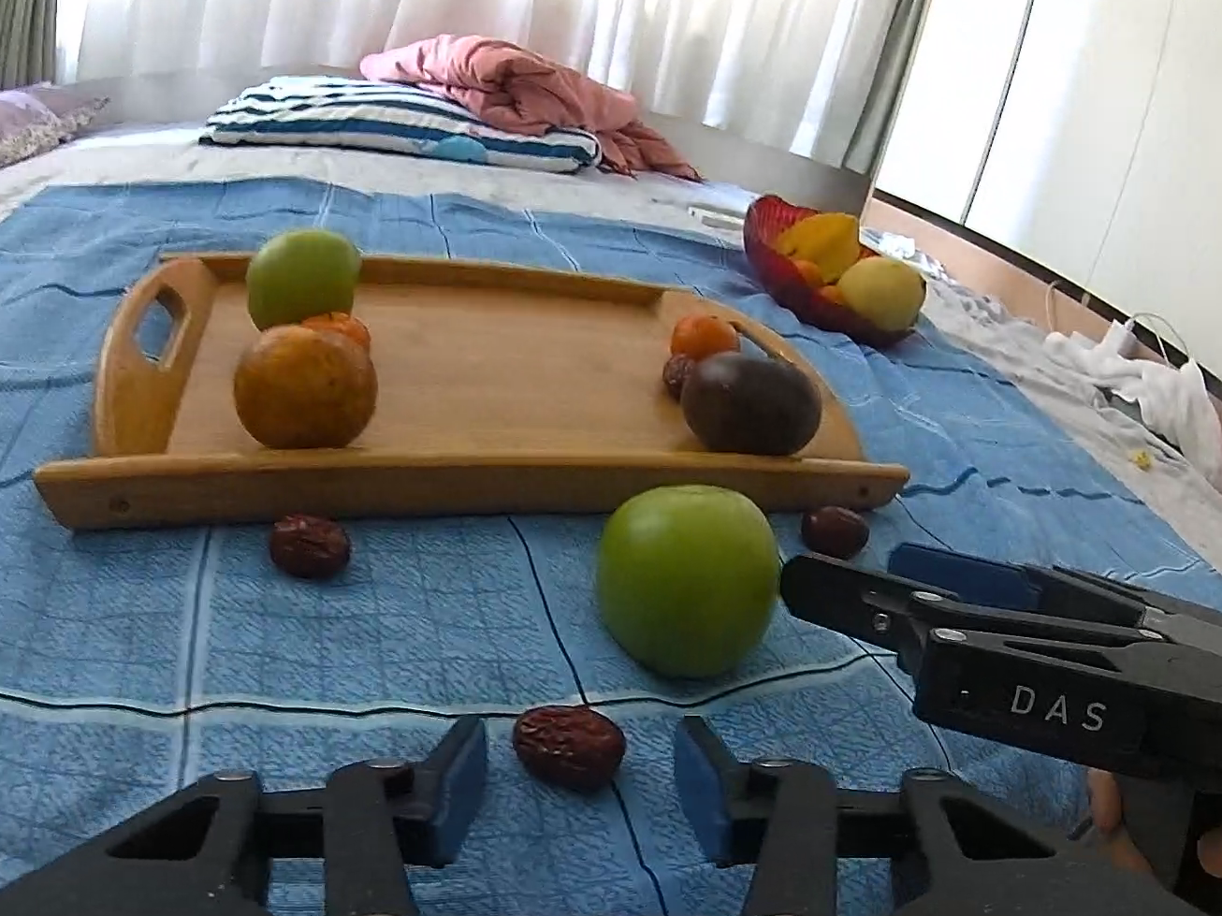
1. If someone viewed this photo upside down, would the brownish-orange round fruit @ (305, 387) look lower than the large green apple @ (687, 581) to them?
yes
2. If a function returns true when its first argument is nearer the camera, does `check(the dark purple round fruit @ (749, 403), the wrinkled red-brown date @ (570, 735))` return true?
no
3. Trimming the picture strip by strip from its top, does the wrinkled red-brown date @ (570, 735) survive longer than the brownish-orange round fruit @ (305, 387)?
yes
4. Would moving the brownish-orange round fruit @ (305, 387) a bit to the left, as the camera sees it, bring it sideways closer to the large green apple @ (687, 581)?
no
5. A list sorted from nearest to farthest from the camera puts the wrinkled red-brown date @ (570, 735) before the dark purple round fruit @ (749, 403). Is that order wrong or correct?
correct
6. With scissors working up from the picture's bottom, which of the large green apple @ (687, 581) or the wrinkled red-brown date @ (570, 735) do they reach first?
the wrinkled red-brown date
